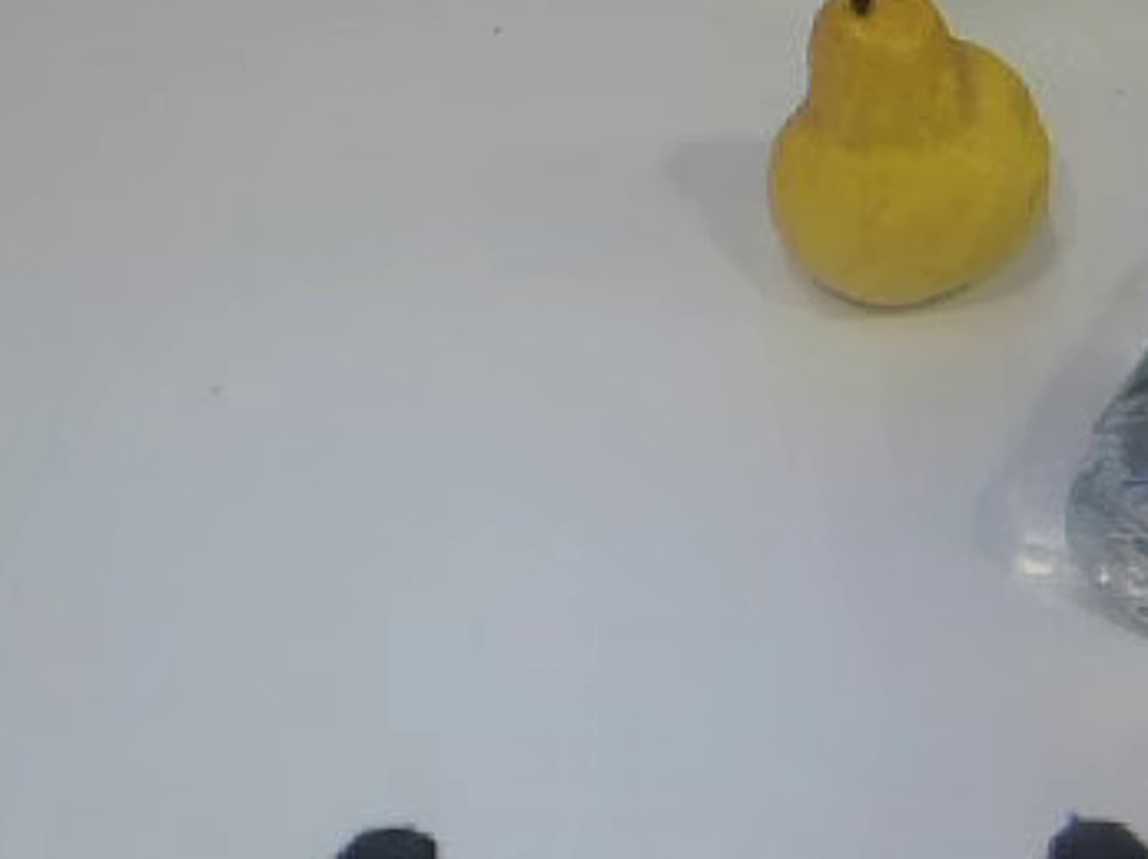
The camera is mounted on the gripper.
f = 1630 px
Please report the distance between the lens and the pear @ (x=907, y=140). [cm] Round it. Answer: 41 cm.
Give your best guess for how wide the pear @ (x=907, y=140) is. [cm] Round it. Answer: 7 cm.
